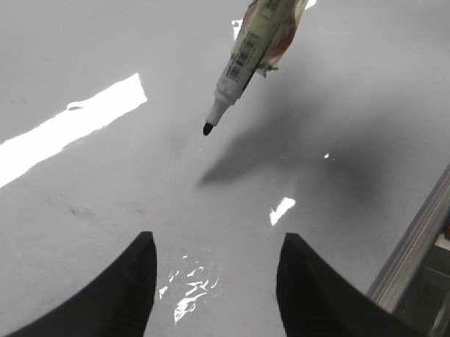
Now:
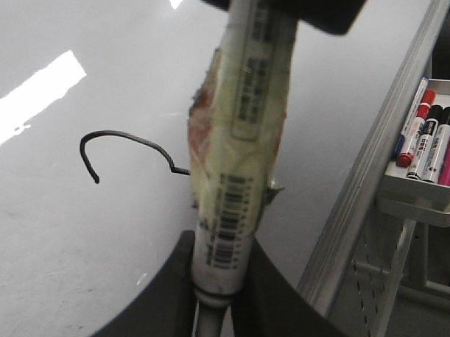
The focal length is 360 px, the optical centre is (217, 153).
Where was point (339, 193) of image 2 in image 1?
[393, 250]
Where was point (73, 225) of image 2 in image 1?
[177, 232]
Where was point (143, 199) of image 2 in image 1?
[230, 222]
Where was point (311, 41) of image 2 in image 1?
[380, 112]
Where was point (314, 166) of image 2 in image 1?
[372, 222]
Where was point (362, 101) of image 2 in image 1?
[422, 171]
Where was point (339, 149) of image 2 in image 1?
[397, 211]
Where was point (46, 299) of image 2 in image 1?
hidden
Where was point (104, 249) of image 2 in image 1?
[197, 256]
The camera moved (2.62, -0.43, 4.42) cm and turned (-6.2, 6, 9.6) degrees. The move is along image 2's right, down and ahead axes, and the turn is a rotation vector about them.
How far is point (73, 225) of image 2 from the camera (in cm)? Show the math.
Match in image 1: (177, 232)
Lens distortion: small
Corrected for the turn = (177, 232) rotated by (6.2, -6, -9.6) degrees = (150, 202)
Parallax in x = 150 - 73 = 77 px
Pixels from centre = 150 - 217 = -67 px
Depth = (focal length * move right - pixels from centre * move ahead) / parallax = (360 * 2.62 - (-67) * 4.42) / 77 = (943.2 - (-296.14)) / 77 = 1239.34 / 77 = 16.1 cm
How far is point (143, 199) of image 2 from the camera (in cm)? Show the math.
Match in image 1: (230, 222)
Lens distortion: small
Corrected for the turn = (230, 222) rotated by (6.2, -6, -9.6) degrees = (200, 182)
Parallax in x = 200 - 143 = 57 px
Pixels from centre = 200 - 217 = -17 px
Depth = (focal length * move right - pixels from centre * move ahead) / parallax = (360 * 2.62 - (-17) * 4.42) / 57 = (943.2 - (-75.14)) / 57 = 1018.34 / 57 = 17.9 cm
